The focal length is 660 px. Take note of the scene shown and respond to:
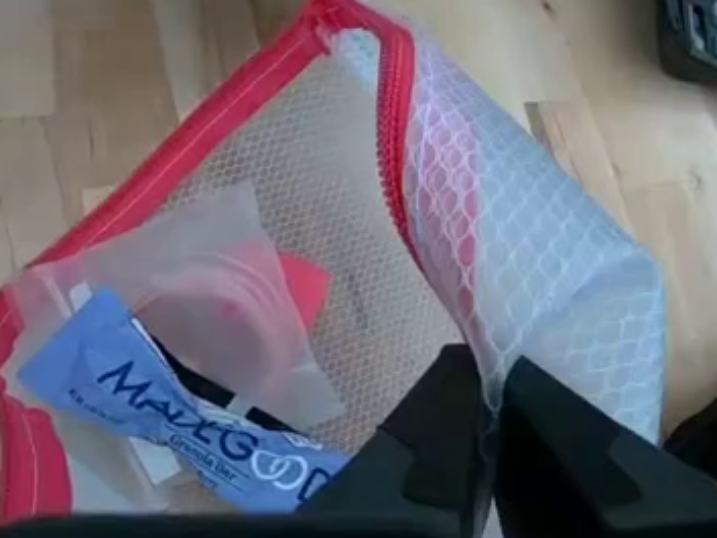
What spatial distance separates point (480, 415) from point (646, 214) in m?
0.309

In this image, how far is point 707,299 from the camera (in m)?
0.351

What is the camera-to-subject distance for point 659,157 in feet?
1.205

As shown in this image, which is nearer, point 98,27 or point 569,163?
point 98,27

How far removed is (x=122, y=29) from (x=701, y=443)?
321 millimetres

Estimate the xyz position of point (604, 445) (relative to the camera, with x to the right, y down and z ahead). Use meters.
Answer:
(0.026, 0.019, 0.068)

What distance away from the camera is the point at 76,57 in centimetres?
29.1

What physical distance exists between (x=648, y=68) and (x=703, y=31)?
3.6cm

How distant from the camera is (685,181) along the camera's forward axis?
36.8 cm

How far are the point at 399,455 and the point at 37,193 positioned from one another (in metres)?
0.248

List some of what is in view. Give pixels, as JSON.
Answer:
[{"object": "mesh pouch", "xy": [368, 250]}]

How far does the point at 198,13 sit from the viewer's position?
312 millimetres

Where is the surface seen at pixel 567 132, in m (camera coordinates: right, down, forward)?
(0.116, -0.075, 0.353)

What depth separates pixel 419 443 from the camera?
0.070 metres

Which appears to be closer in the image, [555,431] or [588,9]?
[555,431]

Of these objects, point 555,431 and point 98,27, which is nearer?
point 555,431

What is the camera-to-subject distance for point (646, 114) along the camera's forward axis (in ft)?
1.223

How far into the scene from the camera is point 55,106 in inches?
11.14
